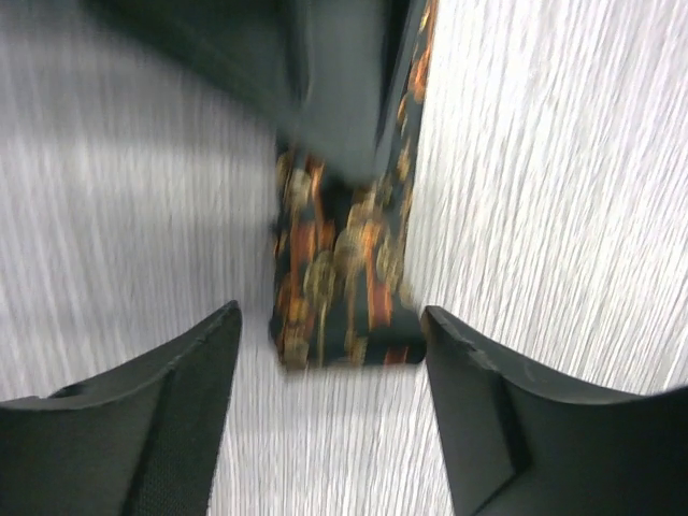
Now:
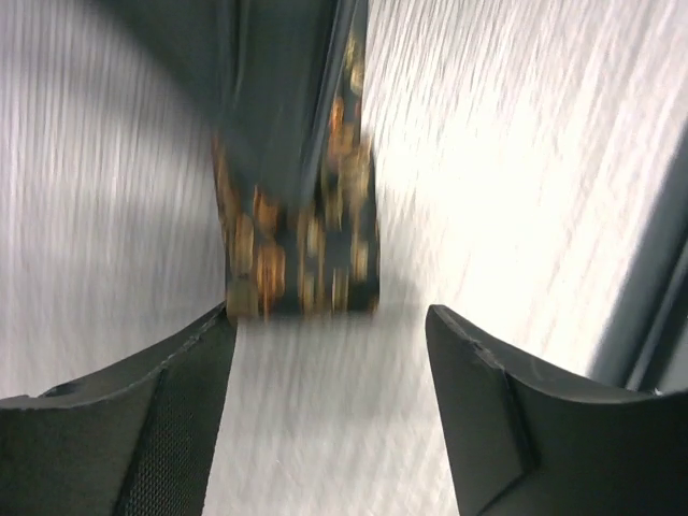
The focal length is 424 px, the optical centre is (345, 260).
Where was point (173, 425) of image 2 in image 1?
on the gripper
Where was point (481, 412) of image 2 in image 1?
on the gripper
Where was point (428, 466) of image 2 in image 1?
out of view
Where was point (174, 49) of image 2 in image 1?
moved
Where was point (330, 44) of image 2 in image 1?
moved
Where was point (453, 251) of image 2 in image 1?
out of view
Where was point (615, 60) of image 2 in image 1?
out of view
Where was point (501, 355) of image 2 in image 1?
on the gripper
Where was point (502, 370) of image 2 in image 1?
on the gripper
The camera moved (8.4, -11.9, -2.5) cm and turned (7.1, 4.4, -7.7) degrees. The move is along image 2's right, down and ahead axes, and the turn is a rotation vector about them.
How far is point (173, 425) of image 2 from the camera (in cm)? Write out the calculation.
Same point in image 1: it moves with the camera, so can't triangulate
Depth ≈ 9.0 cm
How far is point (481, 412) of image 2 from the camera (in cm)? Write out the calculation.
Same point in image 1: it moves with the camera, so can't triangulate
Depth ≈ 9.7 cm
